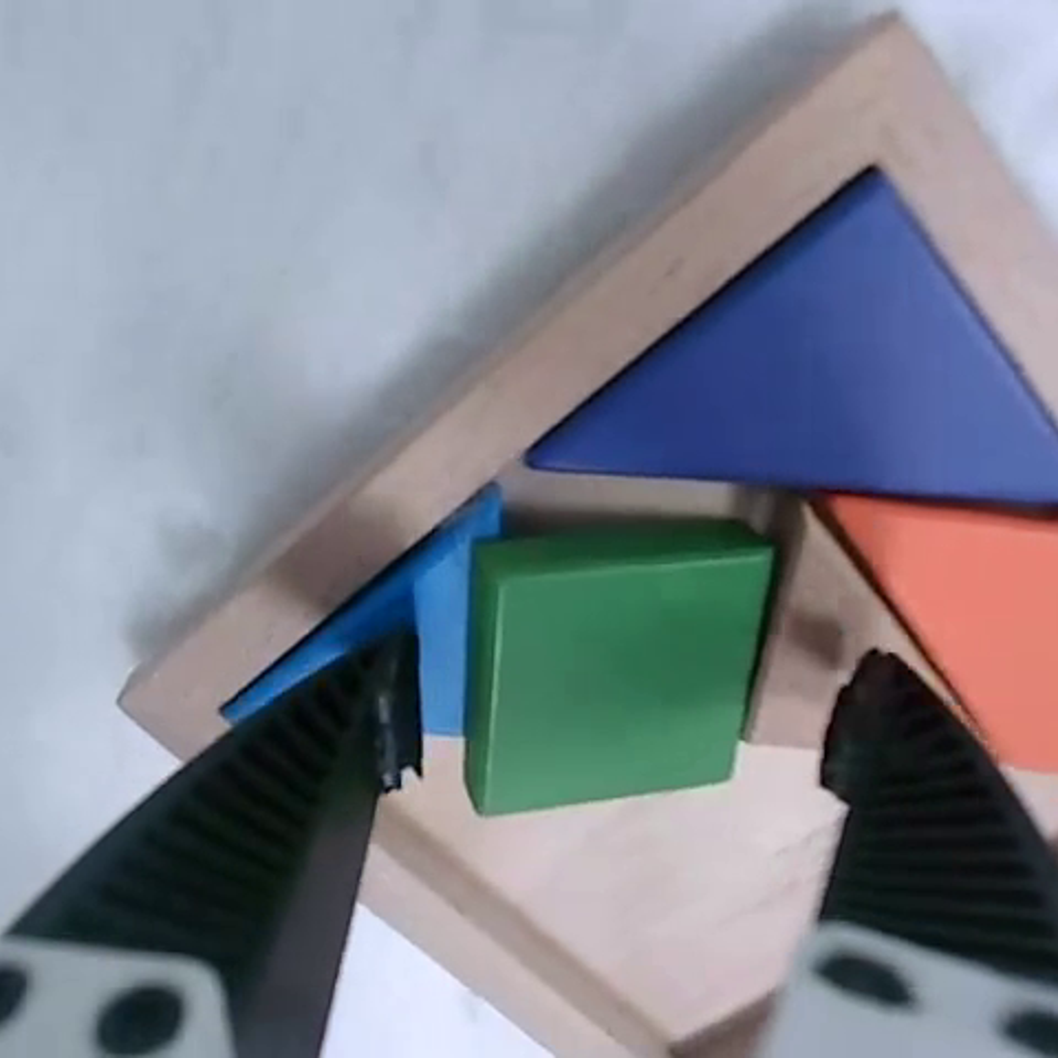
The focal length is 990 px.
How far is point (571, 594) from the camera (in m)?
0.115
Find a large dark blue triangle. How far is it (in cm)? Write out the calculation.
Location: (847, 353)
Opposite edges: (813, 488), (836, 196)
Size in pixels = √((836 − 813)² + (488 − 196)²) = 293 px
Real size ≈ 3.2 cm
Distance from the camera = focal length × real size ÷ size in pixels = 990 × 3.2 ÷ 293 = 10.8 cm
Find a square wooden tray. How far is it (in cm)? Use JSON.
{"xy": [516, 408], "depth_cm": 11.2}
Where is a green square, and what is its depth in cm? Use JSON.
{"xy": [613, 662], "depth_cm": 12.1}
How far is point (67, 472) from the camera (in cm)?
12.6
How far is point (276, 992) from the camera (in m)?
0.082
